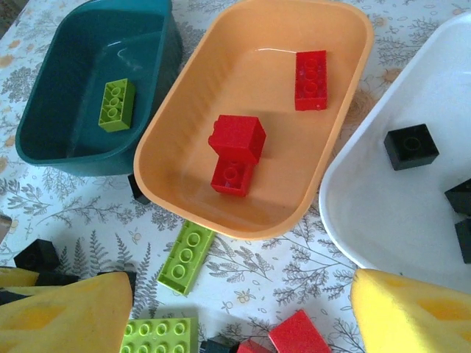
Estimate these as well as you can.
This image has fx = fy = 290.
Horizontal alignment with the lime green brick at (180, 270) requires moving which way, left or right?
Left
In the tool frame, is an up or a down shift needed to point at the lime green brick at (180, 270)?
Down
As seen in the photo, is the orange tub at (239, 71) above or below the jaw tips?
Above
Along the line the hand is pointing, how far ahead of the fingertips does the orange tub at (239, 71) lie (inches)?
About 11.8 inches
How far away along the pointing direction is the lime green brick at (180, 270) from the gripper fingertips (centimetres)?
About 13.7 centimetres
